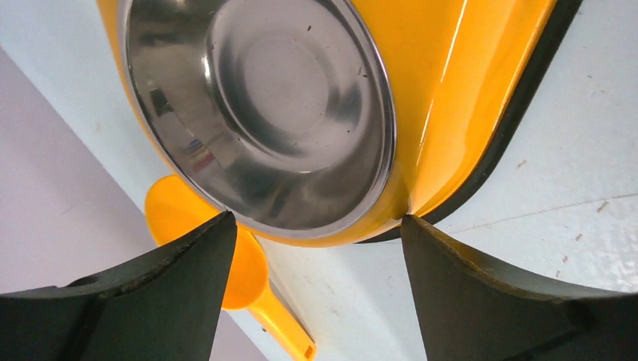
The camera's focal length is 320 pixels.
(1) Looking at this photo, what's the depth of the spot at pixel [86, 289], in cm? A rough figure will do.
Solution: Approximately 7cm.
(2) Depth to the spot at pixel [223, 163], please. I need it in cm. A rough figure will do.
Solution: Approximately 18cm.
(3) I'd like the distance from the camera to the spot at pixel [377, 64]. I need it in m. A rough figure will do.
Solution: Approximately 0.11m.
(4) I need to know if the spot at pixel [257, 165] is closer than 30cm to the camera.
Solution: Yes.
